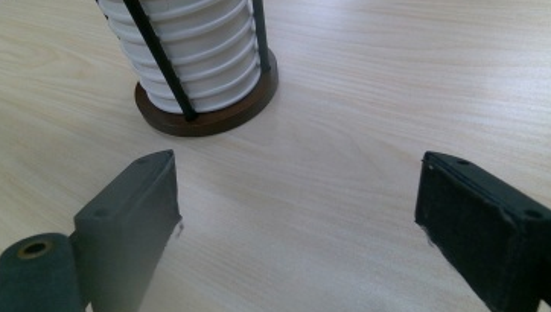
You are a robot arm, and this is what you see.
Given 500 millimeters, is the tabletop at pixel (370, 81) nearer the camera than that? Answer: yes
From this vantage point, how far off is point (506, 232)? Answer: about 67 millimeters
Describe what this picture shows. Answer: Two dark gripper fingers are open above a light wood-grain surface, with a white ribbed cylindrical object on a round brown base, with dark upright bars around it, standing toward the upper left.
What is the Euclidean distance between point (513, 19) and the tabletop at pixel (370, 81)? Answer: about 131 millimeters
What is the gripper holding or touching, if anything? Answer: The gripper is not holding anything.
